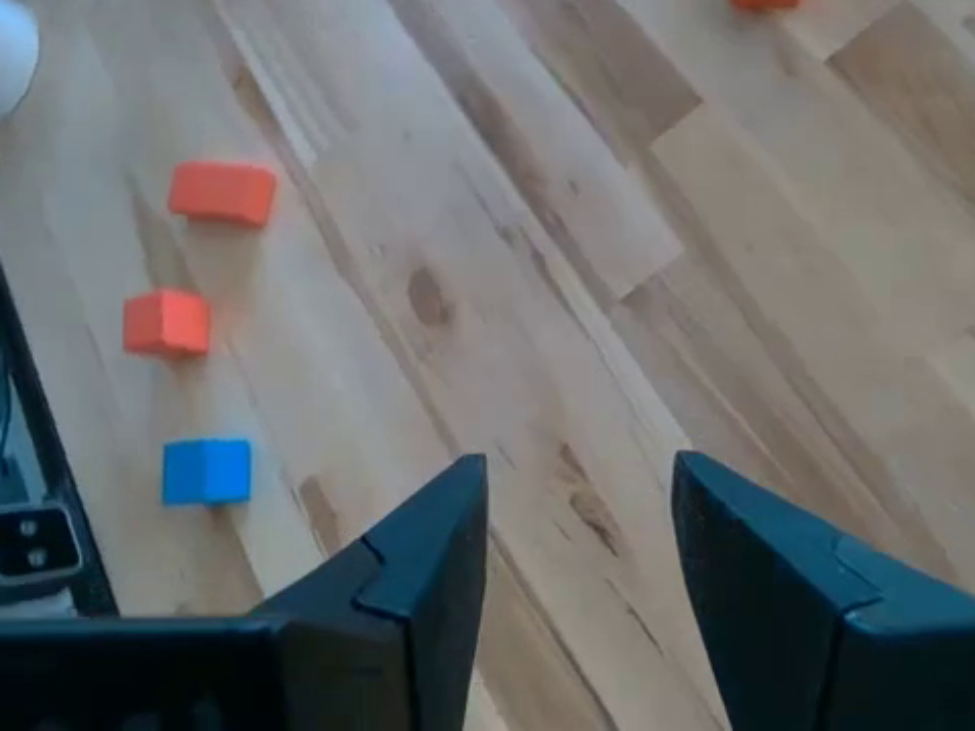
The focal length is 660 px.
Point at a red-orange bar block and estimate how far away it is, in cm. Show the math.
Pixel: (220, 192)
Opposite edges: (218, 221), (226, 163)
Size in pixels = √((226 - 218)² + (221 - 163)²) = 59 px
Actual size ≈ 3.2 cm
Distance = focal length × actual size / size in pixels = 660 × 3.2 / 59 = 35.8 cm
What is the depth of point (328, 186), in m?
0.35
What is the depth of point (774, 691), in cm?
7.2
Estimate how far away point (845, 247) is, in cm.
25.6
